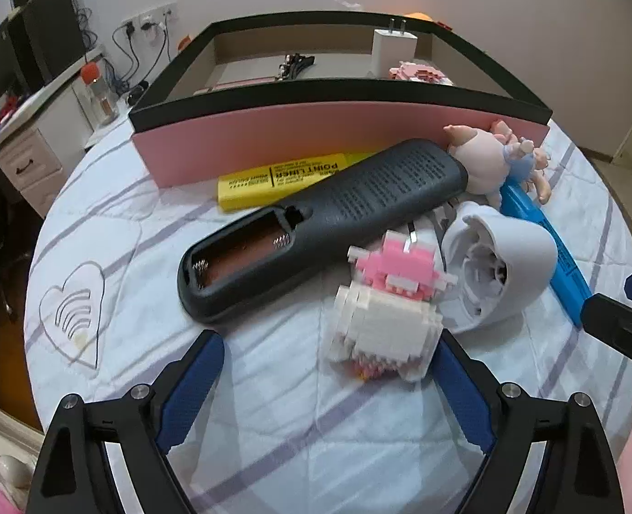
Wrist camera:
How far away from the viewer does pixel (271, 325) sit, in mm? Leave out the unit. 117
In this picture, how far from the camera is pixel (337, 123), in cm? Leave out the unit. 14.1
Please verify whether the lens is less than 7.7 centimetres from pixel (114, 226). no
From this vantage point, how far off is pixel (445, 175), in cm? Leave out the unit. 12.2
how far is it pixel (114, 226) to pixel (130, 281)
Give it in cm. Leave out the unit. 4.9
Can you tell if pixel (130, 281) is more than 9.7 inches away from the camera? no
